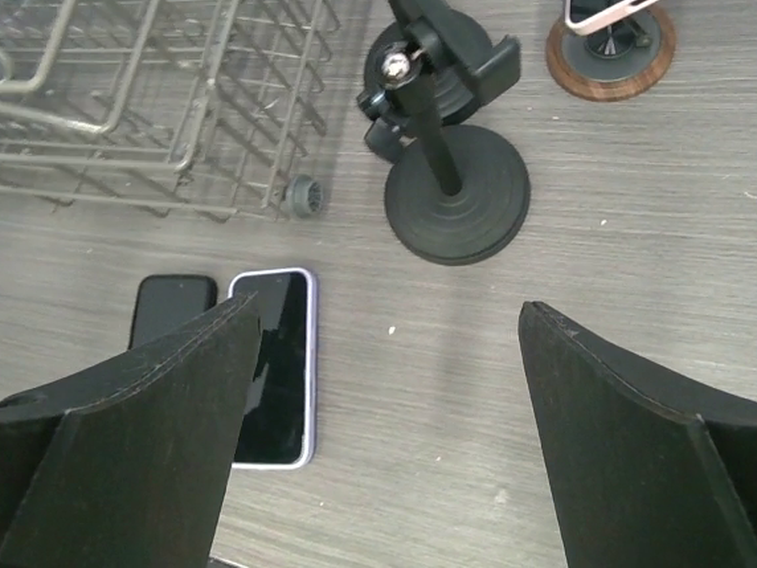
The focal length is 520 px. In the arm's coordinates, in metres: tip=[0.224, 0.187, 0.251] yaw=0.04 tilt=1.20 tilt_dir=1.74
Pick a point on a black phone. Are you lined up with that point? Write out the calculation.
Black phone: pixel (171, 299)
Going straight down, the gripper lands at: (496, 371)
Gap right in the image ≈ -0.266 m
Gap up in the image ≈ 0.061 m
Image right, in the arm's axes = (cos(yaw), sin(yaw)) = (cos(0.04), sin(0.04)) = (0.999, 0.040)
Image up, in the arm's axes = (-sin(yaw), cos(yaw)) = (-0.040, 0.999)
Move = gap right × image right + gap up × image up = -0.266 × (0.999, 0.040) + 0.061 × (-0.040, 0.999) = (-0.268, 0.050) m
New position = tip + move = (0.224, 0.187) + (-0.268, 0.050) = (-0.044, 0.237) m
Length of the move = √((-0.268)² + 0.050²) = 0.273 m
Lined up (within 0.02 m)? 0.273 ≥ 0.02, so no
